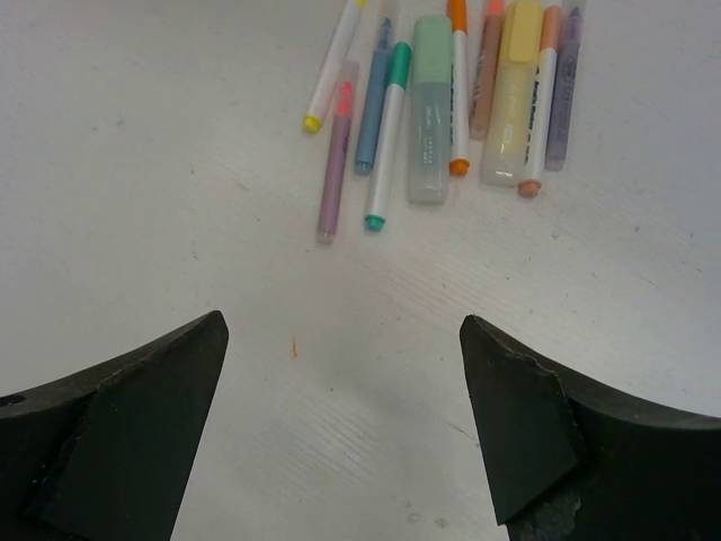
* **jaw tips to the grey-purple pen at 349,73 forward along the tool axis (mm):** 202
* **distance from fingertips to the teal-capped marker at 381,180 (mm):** 143
